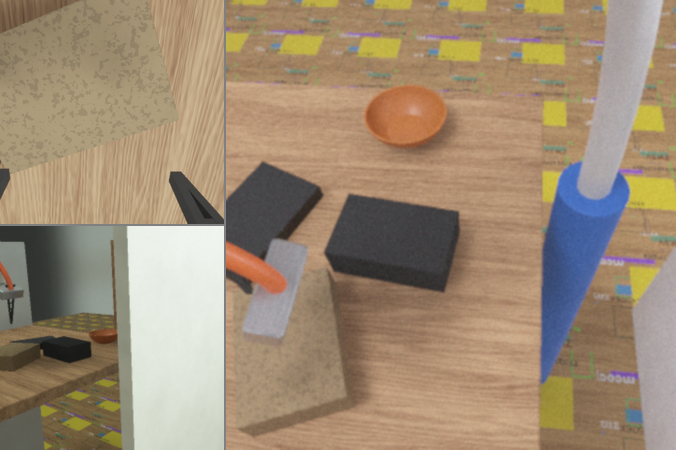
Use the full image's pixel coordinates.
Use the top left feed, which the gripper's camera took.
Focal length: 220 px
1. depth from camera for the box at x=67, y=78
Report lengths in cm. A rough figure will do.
15 cm
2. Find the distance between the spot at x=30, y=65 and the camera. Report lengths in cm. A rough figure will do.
15 cm
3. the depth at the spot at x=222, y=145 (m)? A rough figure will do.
0.24 m
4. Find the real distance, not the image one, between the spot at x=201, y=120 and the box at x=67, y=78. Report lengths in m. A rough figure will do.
0.14 m
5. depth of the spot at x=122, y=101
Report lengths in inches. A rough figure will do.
6 in
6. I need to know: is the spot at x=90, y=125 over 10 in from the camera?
no
